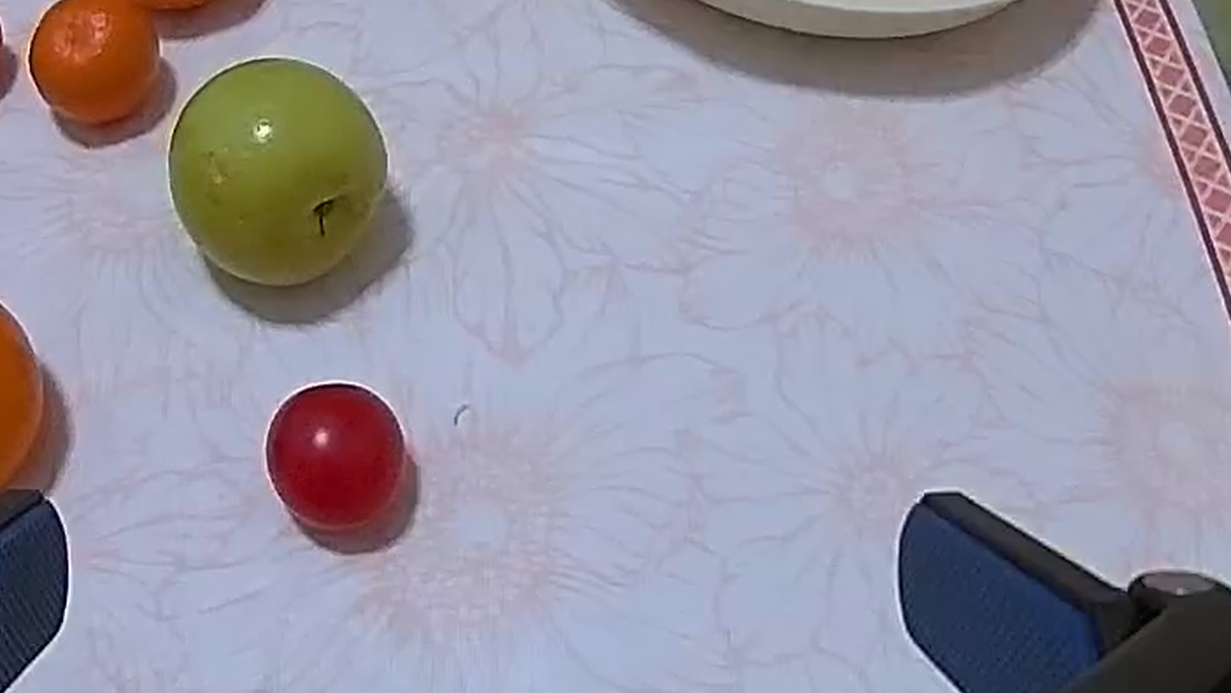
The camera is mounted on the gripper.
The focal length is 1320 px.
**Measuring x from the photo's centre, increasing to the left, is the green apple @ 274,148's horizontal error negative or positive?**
positive

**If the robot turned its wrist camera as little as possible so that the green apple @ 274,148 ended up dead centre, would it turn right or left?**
left

